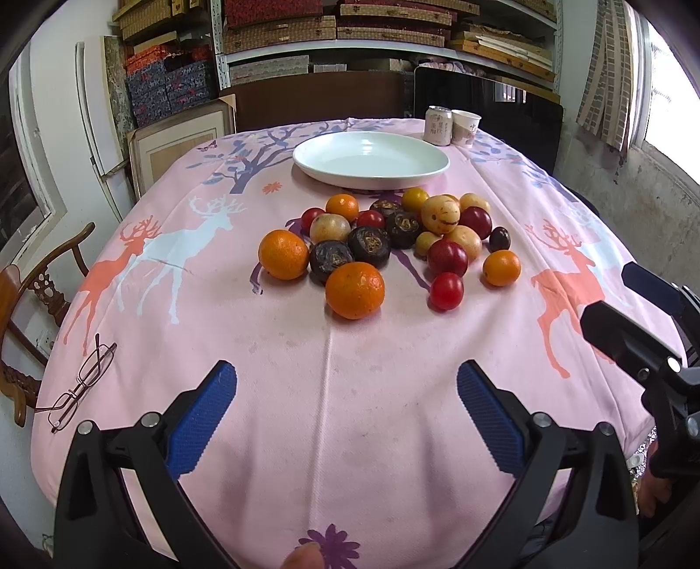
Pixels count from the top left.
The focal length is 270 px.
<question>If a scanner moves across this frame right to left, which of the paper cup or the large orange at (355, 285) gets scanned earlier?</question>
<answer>the paper cup</answer>
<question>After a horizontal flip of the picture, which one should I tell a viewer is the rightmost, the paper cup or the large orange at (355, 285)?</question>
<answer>the large orange</answer>
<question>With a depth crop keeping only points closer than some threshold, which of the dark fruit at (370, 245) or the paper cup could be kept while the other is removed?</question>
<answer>the dark fruit</answer>
